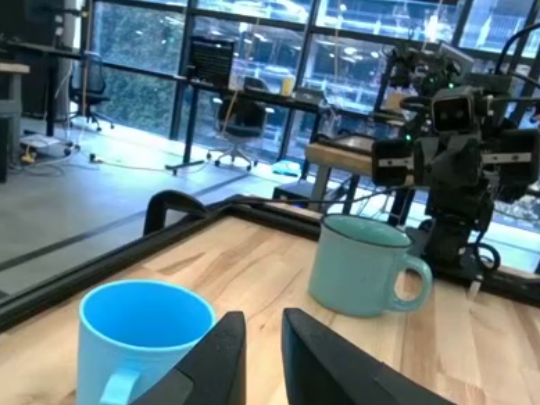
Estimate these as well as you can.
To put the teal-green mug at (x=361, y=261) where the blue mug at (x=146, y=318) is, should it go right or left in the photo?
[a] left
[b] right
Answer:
a
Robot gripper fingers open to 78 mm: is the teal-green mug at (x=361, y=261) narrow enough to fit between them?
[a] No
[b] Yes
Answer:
a
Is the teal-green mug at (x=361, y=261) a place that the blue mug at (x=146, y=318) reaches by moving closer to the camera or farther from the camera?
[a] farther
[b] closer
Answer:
a
